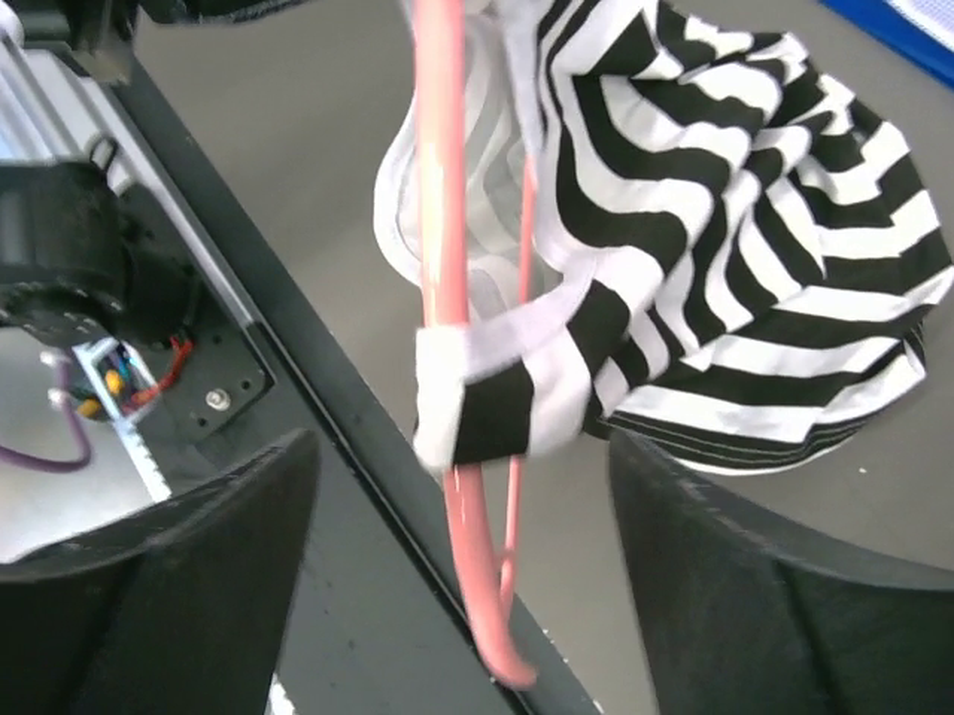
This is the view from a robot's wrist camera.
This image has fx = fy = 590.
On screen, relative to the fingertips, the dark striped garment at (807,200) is higher.
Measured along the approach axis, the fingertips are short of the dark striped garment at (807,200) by 178 millimetres.
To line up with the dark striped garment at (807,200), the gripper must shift right.
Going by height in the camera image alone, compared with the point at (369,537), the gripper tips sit higher.
